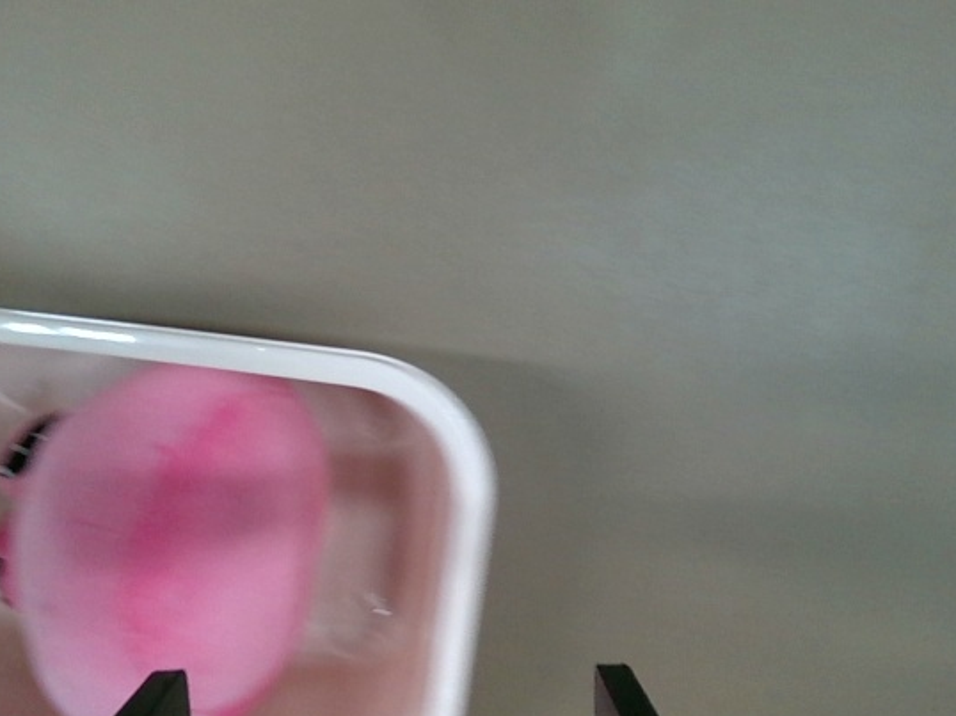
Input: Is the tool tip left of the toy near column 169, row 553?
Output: No.
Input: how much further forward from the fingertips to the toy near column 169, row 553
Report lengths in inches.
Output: Estimated 4.8 in.
